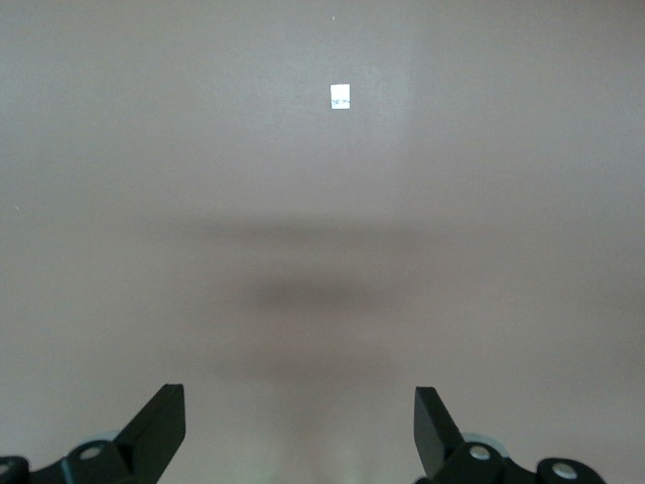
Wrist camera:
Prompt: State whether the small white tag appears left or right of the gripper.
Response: right

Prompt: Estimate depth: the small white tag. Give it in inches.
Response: 20.1

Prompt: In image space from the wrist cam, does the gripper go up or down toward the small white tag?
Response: up

